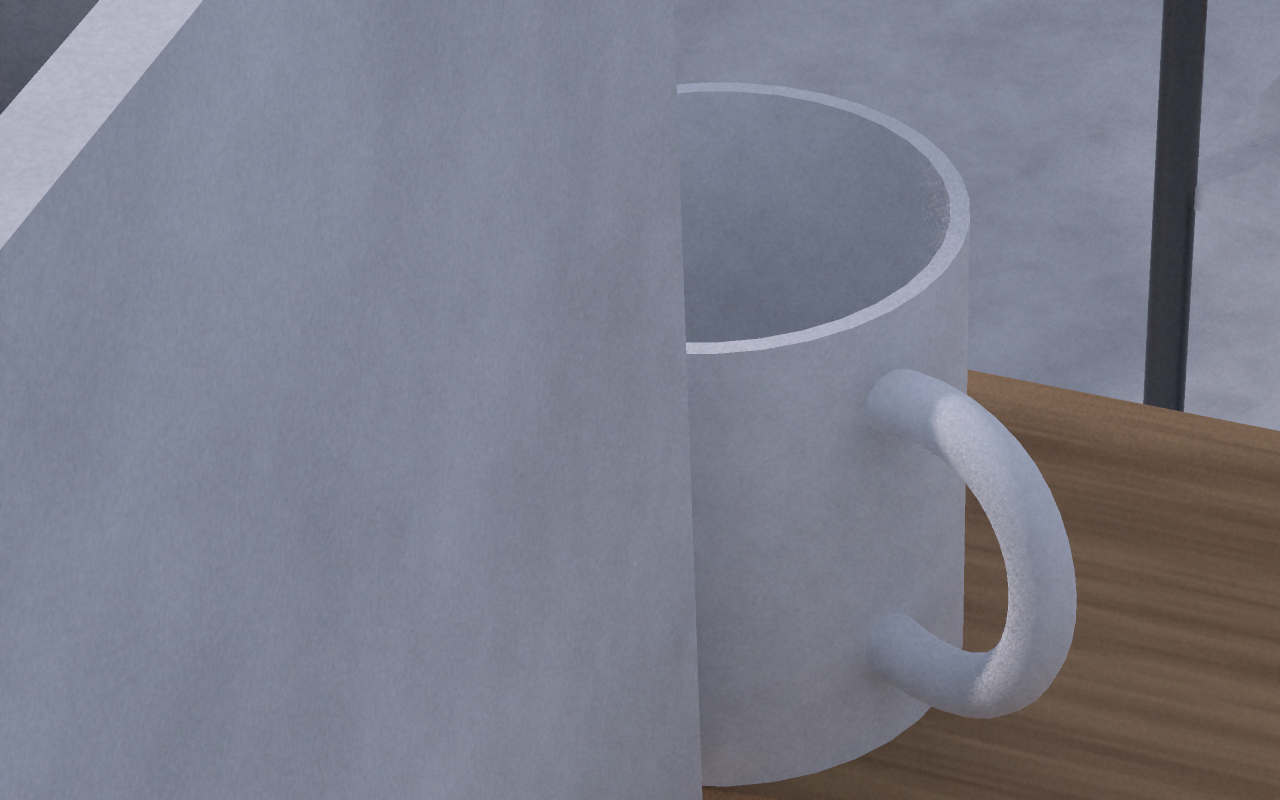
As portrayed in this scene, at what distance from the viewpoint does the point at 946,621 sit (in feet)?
1.859

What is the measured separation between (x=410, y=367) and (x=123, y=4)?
7.7 centimetres

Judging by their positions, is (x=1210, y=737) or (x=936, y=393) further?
(x=1210, y=737)

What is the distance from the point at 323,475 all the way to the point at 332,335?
14 mm

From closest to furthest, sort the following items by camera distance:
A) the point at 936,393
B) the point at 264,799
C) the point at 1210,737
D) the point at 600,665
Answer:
the point at 264,799 → the point at 600,665 → the point at 936,393 → the point at 1210,737

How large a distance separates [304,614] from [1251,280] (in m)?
1.938

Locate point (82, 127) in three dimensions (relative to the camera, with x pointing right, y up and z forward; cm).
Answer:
(-4.5, 2.2, 28.9)

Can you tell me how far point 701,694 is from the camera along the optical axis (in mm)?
546

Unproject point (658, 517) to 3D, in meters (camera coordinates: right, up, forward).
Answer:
(0.003, -0.016, 0.488)

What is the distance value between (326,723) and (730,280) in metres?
0.243

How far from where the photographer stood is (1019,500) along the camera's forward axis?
20.01 inches

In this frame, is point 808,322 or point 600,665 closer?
point 600,665

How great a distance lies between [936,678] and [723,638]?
3.3cm

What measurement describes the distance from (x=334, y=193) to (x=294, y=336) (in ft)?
0.051

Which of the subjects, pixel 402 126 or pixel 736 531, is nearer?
pixel 402 126

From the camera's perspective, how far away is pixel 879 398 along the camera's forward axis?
522 millimetres

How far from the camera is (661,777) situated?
1.670ft

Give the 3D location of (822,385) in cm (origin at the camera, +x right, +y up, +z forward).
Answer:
(2.7, 0.2, 51.8)

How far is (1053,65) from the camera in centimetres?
248.4

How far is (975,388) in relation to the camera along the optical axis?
0.646 metres

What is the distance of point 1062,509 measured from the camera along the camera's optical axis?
61.4 cm

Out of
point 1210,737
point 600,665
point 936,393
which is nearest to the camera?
point 600,665

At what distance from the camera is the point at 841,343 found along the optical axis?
516 millimetres
